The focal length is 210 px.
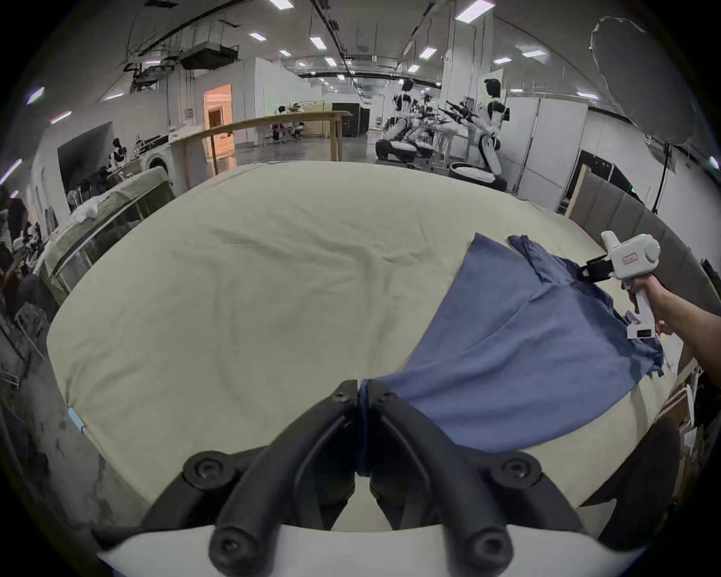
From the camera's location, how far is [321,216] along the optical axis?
425 mm

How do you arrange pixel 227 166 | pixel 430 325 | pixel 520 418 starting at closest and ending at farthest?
pixel 520 418 → pixel 430 325 → pixel 227 166

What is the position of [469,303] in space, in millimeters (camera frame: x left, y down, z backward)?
(-130, 17, -236)

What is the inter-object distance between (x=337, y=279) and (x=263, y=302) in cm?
10.1

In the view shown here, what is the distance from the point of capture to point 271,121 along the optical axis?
4.165 ft

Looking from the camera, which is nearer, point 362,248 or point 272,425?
point 272,425

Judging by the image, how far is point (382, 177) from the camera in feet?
2.332

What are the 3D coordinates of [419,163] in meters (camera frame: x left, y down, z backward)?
(-1.090, -2.345, -3.440)

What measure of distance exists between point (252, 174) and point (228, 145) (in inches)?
272.64

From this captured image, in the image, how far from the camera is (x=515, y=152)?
2.399m

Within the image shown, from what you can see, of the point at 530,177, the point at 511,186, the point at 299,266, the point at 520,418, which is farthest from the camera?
the point at 511,186

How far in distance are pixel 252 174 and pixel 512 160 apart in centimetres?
385.5

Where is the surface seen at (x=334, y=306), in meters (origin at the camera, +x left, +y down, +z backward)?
(0.031, 0.020, -0.247)

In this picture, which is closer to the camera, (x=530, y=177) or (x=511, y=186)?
(x=530, y=177)

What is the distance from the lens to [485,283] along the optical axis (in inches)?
10.45

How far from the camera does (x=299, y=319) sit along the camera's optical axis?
230 mm

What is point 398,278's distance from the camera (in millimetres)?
292

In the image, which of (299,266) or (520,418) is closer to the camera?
(520,418)

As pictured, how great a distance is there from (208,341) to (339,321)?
15.4 cm

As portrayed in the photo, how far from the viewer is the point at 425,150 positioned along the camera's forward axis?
3857 millimetres

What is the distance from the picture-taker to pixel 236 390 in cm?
16.4

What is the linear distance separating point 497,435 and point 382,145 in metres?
3.892
